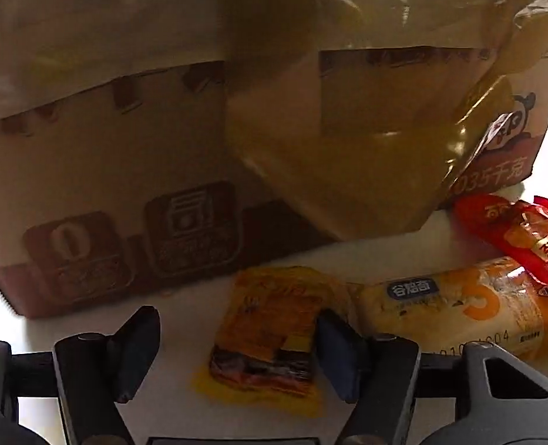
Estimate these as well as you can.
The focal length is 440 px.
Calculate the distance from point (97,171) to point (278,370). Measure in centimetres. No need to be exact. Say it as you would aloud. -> Nine centimetres
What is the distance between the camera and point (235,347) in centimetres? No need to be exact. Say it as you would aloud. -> Fifteen centimetres
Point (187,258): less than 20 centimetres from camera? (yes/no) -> Yes
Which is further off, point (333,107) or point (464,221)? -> Point (464,221)
